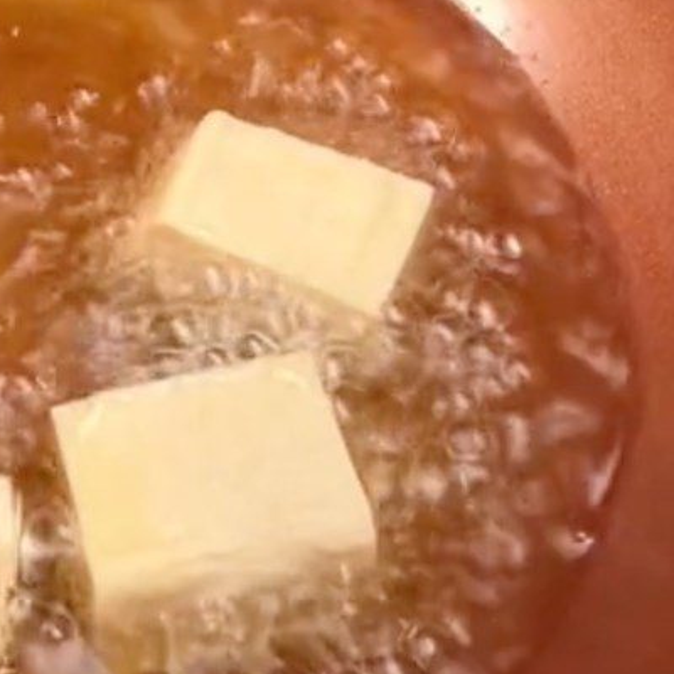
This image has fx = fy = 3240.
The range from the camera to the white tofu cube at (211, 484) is 46 centimeters.
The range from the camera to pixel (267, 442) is 46 centimeters.
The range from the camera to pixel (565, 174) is 52 centimeters.
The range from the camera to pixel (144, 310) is 50 centimeters.
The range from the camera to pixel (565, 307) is 50 centimeters.
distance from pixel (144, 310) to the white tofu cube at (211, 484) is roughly 5 centimeters
